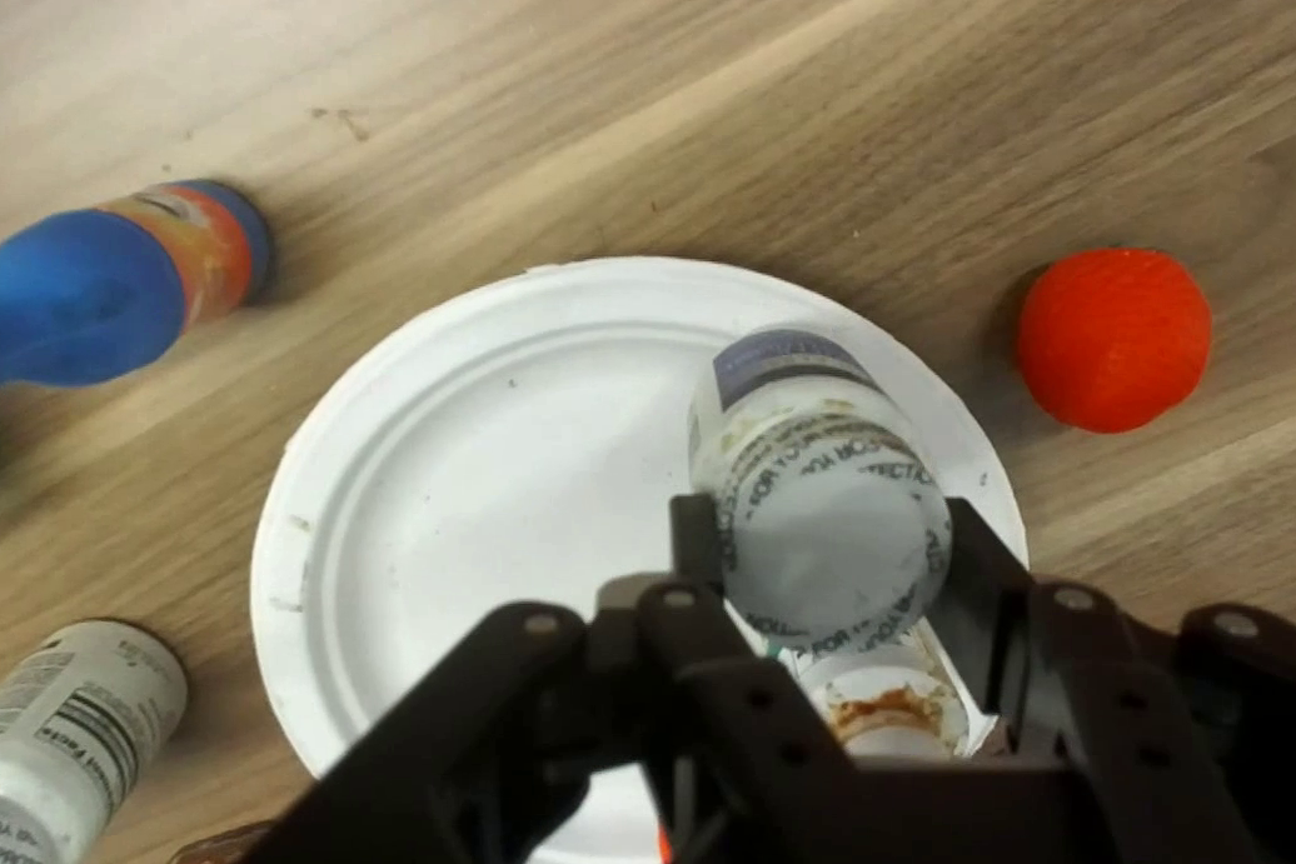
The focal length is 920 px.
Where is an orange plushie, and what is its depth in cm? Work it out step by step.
Position in the image: (1116, 320)
Edges: (1114, 248), (1114, 432)
Apparent size = 432 - 248 = 184 px
Actual size ≈ 4.3 cm
Depth = focal length * actual size / apparent size = 920 * 4.3 / 184 = 21.5 cm
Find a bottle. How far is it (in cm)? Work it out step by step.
Position in the image: (115, 273)
Edges: (30, 226), (80, 385)
Apparent size = sqrt((80 - 30)^2 + (385 - 226)^2) = 167 px
Actual size ≈ 3.1 cm
Depth = focal length * actual size / apparent size = 920 * 3.1 / 167 = 17.1 cm
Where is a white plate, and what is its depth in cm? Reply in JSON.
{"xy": [482, 477], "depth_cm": 26.2}
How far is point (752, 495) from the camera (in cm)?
15.7
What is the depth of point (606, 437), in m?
0.26
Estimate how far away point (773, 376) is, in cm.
18.4
